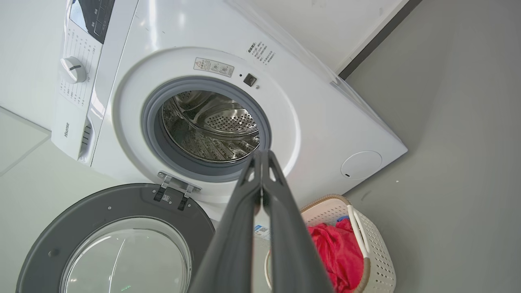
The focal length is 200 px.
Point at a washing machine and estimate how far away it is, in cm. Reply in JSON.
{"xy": [172, 78], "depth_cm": 44.3}
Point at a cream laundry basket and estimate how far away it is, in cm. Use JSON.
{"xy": [331, 206], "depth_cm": 55.7}
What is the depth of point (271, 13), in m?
0.846
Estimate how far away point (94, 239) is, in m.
0.486
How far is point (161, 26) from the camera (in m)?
0.365
